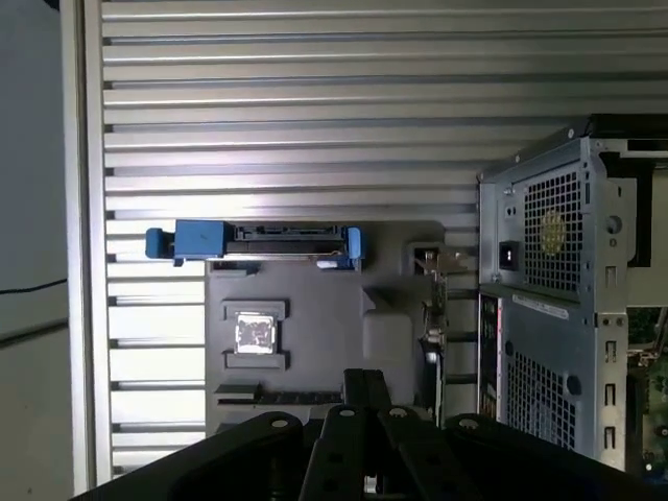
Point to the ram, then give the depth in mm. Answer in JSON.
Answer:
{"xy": [280, 396], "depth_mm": 364}

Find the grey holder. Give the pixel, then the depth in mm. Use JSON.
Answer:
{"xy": [313, 313], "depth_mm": 369}

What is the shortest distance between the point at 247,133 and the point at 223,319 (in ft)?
0.555

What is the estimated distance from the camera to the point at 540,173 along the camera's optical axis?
0.289m

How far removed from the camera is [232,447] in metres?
0.094

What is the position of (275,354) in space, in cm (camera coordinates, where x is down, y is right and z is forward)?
(8.6, -5.2, 36.0)

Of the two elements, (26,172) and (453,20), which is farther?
(26,172)

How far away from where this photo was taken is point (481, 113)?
37.4 cm

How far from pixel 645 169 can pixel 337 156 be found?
0.763 feet

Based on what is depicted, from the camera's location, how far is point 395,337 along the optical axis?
0.234 metres

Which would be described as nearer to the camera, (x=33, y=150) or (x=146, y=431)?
(x=146, y=431)

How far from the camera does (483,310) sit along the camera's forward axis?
14.10 inches

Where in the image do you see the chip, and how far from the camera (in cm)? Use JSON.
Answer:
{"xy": [254, 332], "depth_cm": 35.8}

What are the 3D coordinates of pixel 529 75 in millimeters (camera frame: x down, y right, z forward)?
(-164, 178, 374)

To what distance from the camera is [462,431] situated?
104mm

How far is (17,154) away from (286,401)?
1.240 metres

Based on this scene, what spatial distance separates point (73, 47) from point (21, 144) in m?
1.022

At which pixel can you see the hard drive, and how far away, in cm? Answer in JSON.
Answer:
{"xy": [257, 239], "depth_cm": 22.4}

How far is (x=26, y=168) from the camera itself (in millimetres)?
1153

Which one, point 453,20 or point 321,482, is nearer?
point 321,482

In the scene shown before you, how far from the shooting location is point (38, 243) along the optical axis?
115.7cm
